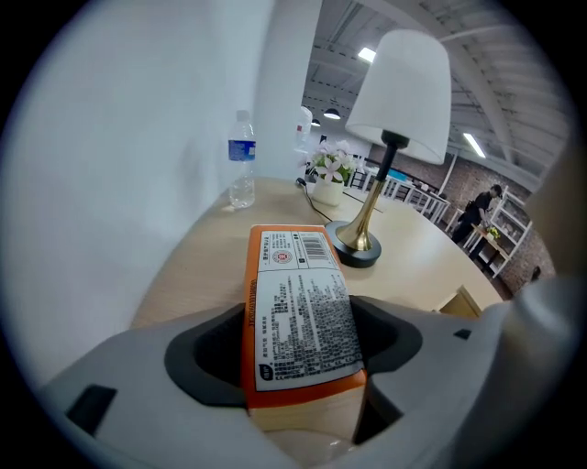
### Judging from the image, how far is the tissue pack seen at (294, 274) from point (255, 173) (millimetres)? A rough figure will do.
763 mm

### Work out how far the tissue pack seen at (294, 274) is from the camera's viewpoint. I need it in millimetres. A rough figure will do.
About 108 mm from the camera.

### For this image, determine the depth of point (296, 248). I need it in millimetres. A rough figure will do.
The camera is 125 mm from point (296, 248).

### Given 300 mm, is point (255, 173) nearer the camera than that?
no

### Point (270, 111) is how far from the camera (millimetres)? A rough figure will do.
I'd estimate 590 mm.

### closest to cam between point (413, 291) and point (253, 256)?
Point (253, 256), I think.

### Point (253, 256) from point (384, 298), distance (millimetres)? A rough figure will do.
Somewhere around 205 mm.

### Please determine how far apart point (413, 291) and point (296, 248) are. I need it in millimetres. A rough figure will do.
Around 247 mm, point to point.

